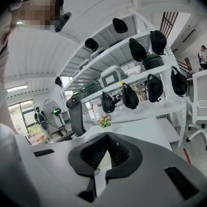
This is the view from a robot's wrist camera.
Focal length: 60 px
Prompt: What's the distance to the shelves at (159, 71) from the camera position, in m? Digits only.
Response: 0.39

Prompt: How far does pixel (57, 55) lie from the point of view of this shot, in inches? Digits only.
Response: 59

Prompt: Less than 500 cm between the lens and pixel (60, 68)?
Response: yes

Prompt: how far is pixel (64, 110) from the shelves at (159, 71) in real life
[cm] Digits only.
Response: 488

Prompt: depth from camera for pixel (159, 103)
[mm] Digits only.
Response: 649

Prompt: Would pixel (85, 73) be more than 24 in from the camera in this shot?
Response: yes

